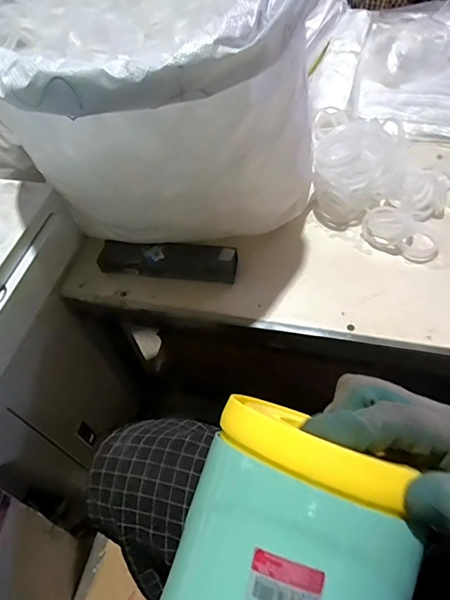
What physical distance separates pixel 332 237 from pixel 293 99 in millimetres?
238

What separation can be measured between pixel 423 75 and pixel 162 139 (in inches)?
26.83

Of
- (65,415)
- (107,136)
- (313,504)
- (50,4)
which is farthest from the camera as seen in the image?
(65,415)

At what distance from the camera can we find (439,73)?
0.865 m

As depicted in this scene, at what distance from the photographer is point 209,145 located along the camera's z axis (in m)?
0.427

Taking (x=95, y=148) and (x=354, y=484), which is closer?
(x=354, y=484)

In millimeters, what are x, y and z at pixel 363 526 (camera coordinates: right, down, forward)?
(67, 109, 215)

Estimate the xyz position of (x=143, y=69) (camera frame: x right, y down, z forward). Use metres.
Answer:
(-0.066, -0.189, 0.346)

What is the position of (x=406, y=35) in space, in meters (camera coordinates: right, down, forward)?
(0.370, -0.540, 0.851)

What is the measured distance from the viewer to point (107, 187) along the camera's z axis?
49.7 centimetres

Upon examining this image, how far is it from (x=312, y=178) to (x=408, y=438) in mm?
513

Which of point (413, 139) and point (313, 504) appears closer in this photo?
point (313, 504)

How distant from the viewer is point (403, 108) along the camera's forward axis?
81.3 cm

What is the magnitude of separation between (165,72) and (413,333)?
1.386 feet

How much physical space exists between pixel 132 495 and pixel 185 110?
14.31 inches

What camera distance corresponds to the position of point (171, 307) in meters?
0.606

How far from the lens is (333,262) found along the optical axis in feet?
2.072

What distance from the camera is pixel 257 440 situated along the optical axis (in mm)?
236

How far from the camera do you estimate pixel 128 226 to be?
0.573 meters

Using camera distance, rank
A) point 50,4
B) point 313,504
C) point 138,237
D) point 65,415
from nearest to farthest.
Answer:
1. point 313,504
2. point 50,4
3. point 138,237
4. point 65,415

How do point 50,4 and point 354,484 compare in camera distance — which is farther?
point 50,4

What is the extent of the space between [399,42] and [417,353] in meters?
0.656

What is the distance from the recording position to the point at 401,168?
67.9 centimetres
